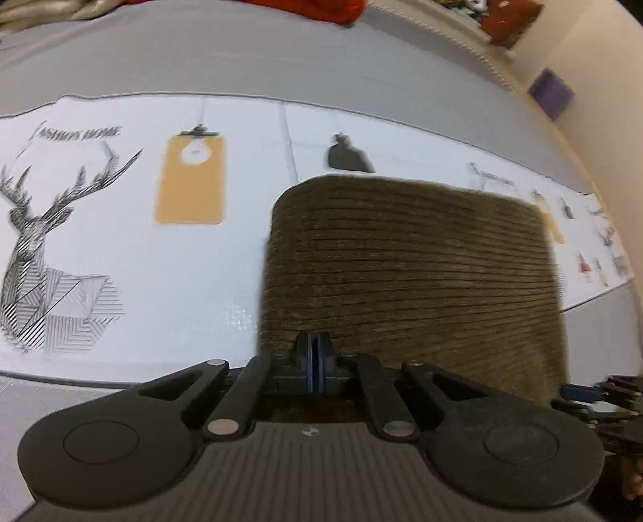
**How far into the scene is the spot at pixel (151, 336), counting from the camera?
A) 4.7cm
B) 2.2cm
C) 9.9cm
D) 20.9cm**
D

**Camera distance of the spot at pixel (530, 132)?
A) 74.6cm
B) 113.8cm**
A

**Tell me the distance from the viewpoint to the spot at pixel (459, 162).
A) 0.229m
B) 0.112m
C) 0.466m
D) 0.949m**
C

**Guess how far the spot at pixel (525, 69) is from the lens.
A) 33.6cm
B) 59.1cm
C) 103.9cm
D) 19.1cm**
C

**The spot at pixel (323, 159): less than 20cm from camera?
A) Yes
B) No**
B

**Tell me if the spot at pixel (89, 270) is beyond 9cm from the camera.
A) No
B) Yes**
B

